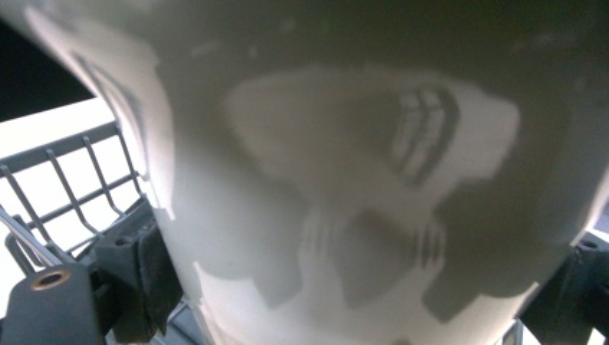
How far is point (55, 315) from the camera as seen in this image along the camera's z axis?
52 mm

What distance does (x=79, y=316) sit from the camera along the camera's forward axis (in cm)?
5.2

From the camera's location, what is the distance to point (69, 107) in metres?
0.443

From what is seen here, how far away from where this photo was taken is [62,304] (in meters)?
0.054

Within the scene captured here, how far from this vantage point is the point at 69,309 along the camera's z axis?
53 mm

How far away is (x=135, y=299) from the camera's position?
0.215 ft

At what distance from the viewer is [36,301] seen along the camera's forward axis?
5.5cm

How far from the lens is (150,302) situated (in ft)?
0.221
